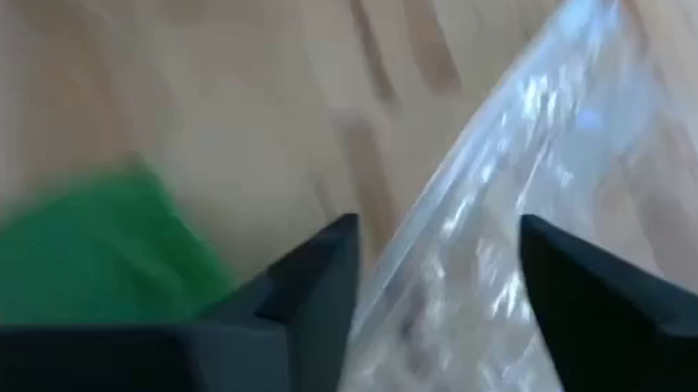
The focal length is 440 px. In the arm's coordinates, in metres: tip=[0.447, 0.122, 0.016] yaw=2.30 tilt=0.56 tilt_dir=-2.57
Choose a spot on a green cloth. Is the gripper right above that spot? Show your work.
Green cloth: at (94, 257)
Where the gripper would land: (427, 234)
Gap right in the image ≈ -0.087 m
Gap up in the image ≈ -0.006 m
Image right, in the arm's axes = (cos(yaw), sin(yaw)) = (cos(2.30), sin(2.30)) = (-0.666, 0.746)
Image up, in the arm's axes = (-sin(yaw), cos(yaw)) = (-0.746, -0.666)
Move = gap right × image right + gap up × image up = -0.087 × (-0.666, 0.746) + (-0.006) × (-0.746, -0.666) = (0.062, -0.061) m
Goal = tip + move = (0.447, 0.122) + (0.062, -0.061) = (0.509, 0.061) m
Distance to move = √(0.062² + (-0.061)²) = 0.087 m
Lined up (within 0.02 m)? 0.087 ≥ 0.02, so no
